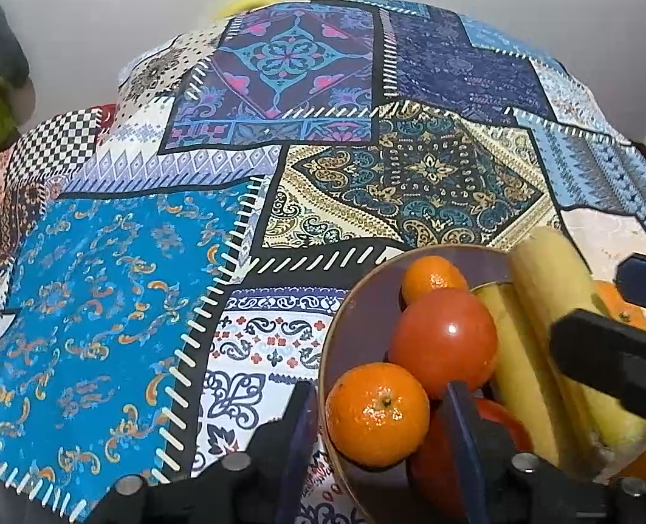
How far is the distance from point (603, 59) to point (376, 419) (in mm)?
1910

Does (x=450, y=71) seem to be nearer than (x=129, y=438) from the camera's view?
No

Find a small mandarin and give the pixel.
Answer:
[431,279]

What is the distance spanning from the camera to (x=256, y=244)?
9.50 inches

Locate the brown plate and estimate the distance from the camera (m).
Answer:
[388, 498], 0.117 m

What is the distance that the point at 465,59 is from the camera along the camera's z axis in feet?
1.304

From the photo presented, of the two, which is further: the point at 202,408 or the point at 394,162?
the point at 394,162

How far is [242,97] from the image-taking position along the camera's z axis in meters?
0.349

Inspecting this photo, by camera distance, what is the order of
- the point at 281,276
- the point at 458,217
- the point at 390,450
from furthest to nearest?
the point at 458,217
the point at 281,276
the point at 390,450

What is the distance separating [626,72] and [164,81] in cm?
197.2

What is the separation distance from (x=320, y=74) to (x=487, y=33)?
30.2cm

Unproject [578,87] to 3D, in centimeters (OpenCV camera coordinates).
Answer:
(36.8, -27.9, 42.2)

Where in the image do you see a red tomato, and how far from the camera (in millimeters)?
[443,343], 132 millimeters

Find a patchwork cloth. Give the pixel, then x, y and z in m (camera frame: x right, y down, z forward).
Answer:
(140,294), at (-0.115, 0.017, 0.214)

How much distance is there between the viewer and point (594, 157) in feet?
1.038

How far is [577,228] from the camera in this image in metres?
0.254

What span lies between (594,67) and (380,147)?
1.692m

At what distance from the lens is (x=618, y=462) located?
0.082 metres

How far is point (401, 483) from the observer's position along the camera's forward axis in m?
0.124

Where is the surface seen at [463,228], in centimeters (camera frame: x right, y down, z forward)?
(9.4, -2.4, 23.9)

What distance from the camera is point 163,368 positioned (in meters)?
0.169
